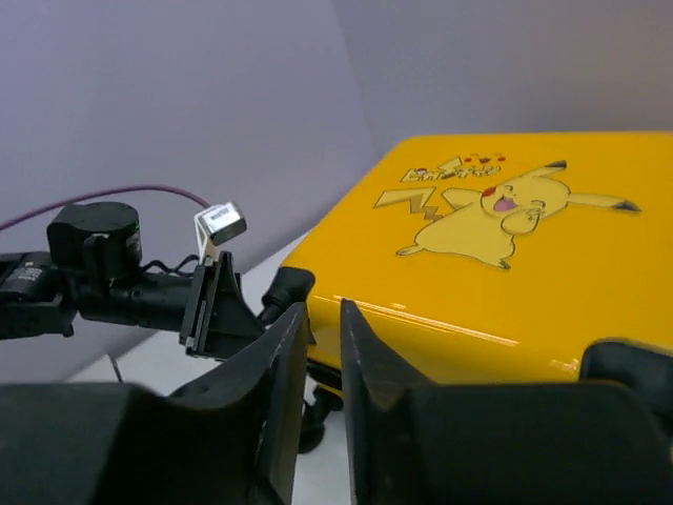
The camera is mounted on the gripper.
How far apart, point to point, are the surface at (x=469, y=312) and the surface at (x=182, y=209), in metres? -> 0.651
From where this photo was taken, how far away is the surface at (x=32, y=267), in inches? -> 14.6
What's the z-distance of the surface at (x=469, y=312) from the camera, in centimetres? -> 33.7
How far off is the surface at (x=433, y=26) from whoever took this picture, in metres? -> 0.710
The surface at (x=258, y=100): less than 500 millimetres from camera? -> No
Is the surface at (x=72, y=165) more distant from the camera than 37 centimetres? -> Yes
